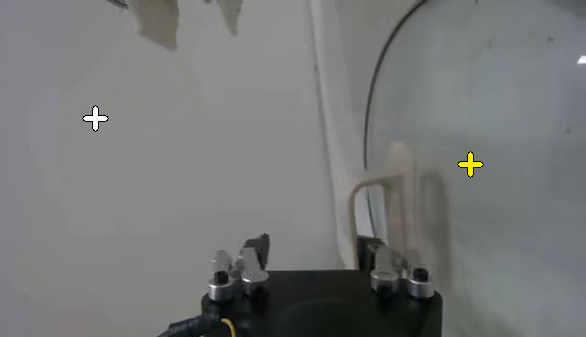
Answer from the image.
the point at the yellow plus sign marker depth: 6.7 inches
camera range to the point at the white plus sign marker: 20.6 inches
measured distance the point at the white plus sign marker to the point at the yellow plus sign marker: 22.8 inches
